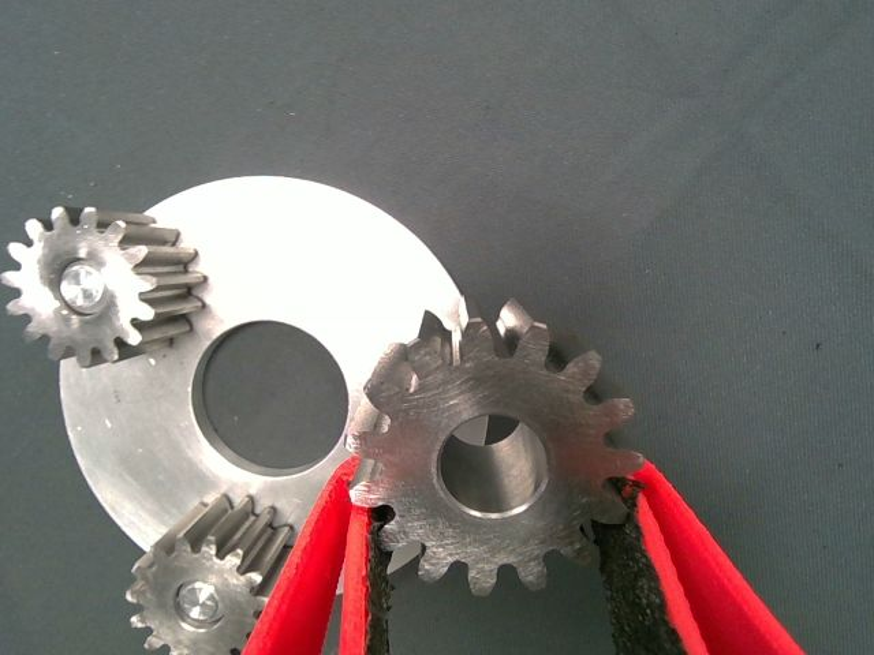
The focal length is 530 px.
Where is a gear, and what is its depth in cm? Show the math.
Pixel: (486, 504)
Edges: (387, 549), (592, 352)
Apparent size = √((592 − 387)² + (549 − 352)²) = 284 px
Physical size ≈ 4.0 cm
Distance from the camera = focal length × physical size / apparent size = 530 × 4.0 / 284 = 7.5 cm
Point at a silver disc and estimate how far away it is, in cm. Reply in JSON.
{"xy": [298, 253], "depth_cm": 15.6}
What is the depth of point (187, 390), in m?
0.16
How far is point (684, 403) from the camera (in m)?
0.17
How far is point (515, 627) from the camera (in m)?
0.18
